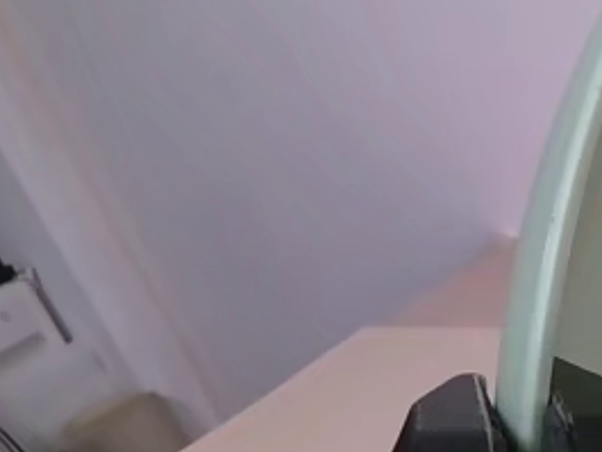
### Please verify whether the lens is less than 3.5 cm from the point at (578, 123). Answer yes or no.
no

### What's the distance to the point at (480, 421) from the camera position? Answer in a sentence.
The depth of the point at (480, 421) is 7.2 cm.

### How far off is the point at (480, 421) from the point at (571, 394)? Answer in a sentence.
The straight-line distance between the point at (571, 394) and the point at (480, 421) is 0.9 cm.

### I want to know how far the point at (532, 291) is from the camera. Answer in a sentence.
From the lens, the point at (532, 291) is about 7.8 cm away.

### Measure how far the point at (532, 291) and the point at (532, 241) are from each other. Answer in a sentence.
Measured in 3D, the distance from the point at (532, 291) to the point at (532, 241) is 0.5 cm.

